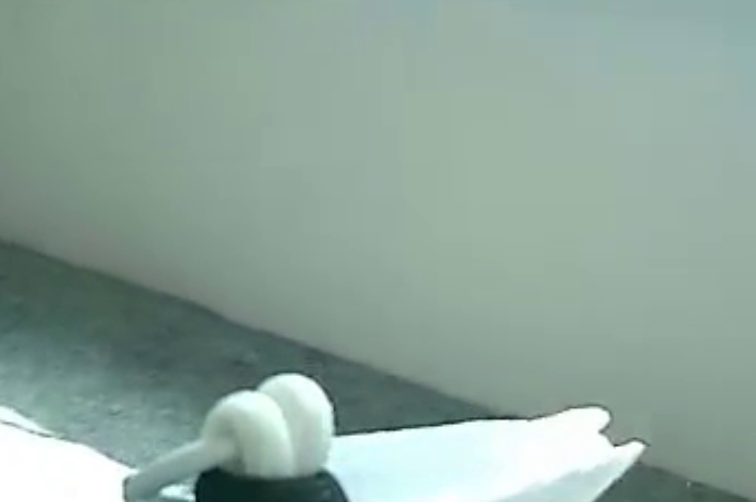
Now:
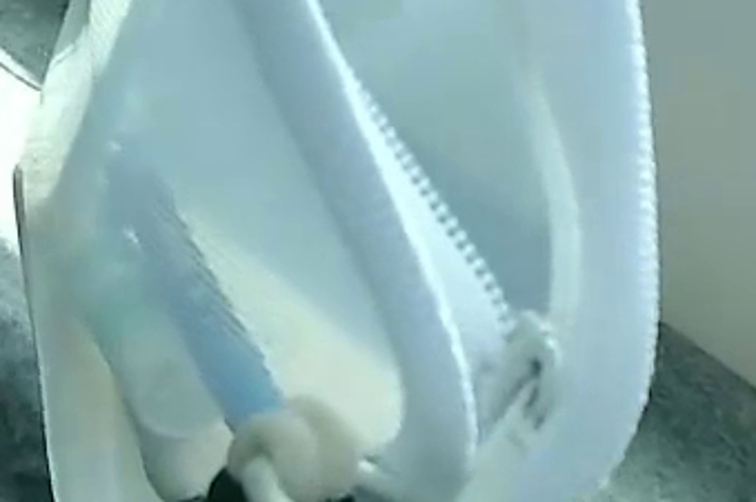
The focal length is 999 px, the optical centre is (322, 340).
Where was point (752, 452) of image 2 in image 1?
out of view
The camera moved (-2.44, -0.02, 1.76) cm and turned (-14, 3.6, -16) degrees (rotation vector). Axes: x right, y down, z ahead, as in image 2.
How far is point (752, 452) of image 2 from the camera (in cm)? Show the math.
Match in image 1: out of view, so can't triangulate
Estimated depth ≈ 42.8 cm
